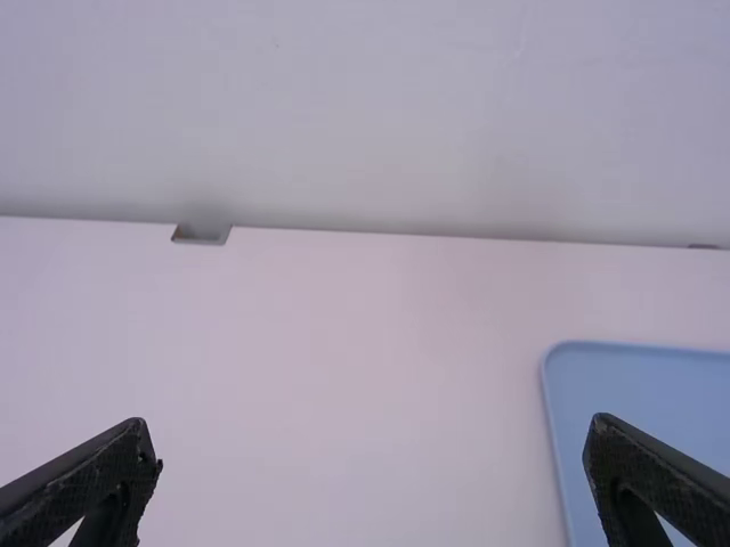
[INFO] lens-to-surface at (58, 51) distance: 41.3 cm.
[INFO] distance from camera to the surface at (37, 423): 36.7 cm.
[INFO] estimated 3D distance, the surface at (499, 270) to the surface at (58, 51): 47.6 cm.
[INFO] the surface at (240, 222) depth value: 55.0 cm.
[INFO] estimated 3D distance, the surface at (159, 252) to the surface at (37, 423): 20.2 cm.
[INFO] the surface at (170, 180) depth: 51.3 cm.
